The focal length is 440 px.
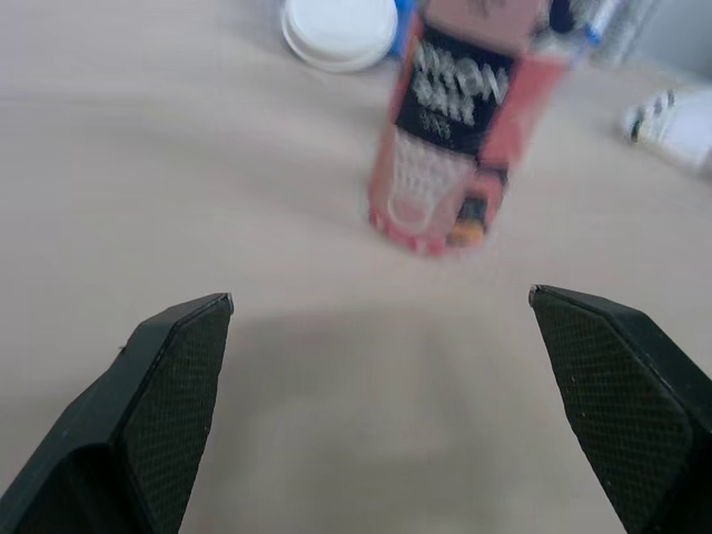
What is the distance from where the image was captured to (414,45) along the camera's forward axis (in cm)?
17.6

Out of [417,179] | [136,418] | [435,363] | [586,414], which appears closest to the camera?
[136,418]

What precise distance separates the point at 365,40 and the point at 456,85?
23.1cm

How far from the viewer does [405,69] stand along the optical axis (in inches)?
7.26

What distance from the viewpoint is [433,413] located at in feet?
0.429

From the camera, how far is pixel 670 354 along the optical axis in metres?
0.067

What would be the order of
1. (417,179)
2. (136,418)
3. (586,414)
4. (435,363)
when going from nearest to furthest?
(136,418), (586,414), (435,363), (417,179)

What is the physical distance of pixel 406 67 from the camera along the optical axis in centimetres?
18.3

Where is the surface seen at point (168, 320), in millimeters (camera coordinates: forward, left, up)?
(80, 34, -10)

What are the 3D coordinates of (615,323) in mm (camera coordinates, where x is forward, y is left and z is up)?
(74, -44, -10)

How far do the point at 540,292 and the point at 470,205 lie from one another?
0.104 metres

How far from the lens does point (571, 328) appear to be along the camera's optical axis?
0.087 metres

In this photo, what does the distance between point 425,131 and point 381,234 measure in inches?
2.14

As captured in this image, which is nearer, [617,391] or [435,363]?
[617,391]

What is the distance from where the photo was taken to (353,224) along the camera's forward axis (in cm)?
21.8

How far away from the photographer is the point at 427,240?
0.211m

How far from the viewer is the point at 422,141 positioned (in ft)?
0.613

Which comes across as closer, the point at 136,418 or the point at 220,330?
the point at 136,418

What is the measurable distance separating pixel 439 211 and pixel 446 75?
59mm

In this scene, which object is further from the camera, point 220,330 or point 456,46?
point 456,46

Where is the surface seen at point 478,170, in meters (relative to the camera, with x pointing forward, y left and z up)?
(0.188, -0.052, 0.041)

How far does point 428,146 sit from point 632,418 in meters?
0.141

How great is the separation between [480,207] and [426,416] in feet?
0.357
